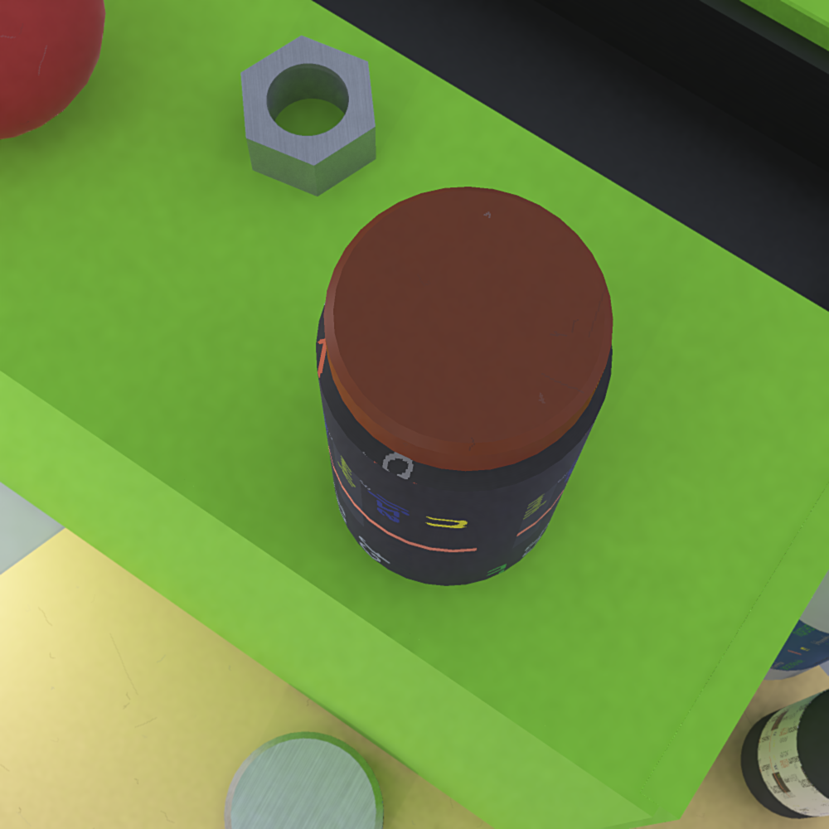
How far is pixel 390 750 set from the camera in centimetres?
76.2

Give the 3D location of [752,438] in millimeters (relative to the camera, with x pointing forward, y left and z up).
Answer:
(412, -99, -7)

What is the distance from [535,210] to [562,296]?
2.0 cm

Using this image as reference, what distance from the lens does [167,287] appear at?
424 mm

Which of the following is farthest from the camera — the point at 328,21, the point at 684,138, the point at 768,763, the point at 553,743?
the point at 768,763

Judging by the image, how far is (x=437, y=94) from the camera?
44.6cm

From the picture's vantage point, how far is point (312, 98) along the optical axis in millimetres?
444

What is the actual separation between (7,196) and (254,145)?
80mm

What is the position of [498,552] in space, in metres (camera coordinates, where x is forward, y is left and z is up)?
(0.361, -0.022, -0.035)

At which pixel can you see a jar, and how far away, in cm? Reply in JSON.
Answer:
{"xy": [460, 379], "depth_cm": 28.1}

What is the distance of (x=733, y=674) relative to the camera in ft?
1.28

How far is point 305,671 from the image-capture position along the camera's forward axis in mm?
658

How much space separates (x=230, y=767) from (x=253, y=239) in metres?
0.44

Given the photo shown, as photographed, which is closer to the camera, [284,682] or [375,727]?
[375,727]

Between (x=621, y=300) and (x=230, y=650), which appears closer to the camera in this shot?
(x=621, y=300)

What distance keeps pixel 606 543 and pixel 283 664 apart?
33.6 centimetres

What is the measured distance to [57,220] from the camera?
43.0 cm

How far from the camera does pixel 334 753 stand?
0.76 meters
